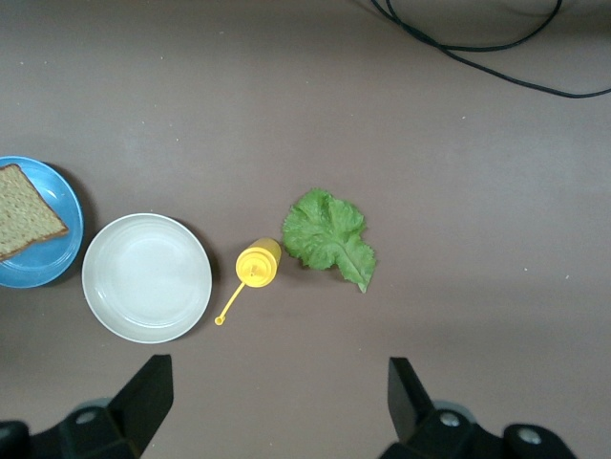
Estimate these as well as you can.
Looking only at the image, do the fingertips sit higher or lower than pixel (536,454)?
higher
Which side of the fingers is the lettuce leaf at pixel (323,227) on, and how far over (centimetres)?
3.7 right
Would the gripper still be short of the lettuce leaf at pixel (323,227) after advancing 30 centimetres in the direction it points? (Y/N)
Y
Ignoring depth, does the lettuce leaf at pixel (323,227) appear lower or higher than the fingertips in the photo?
higher
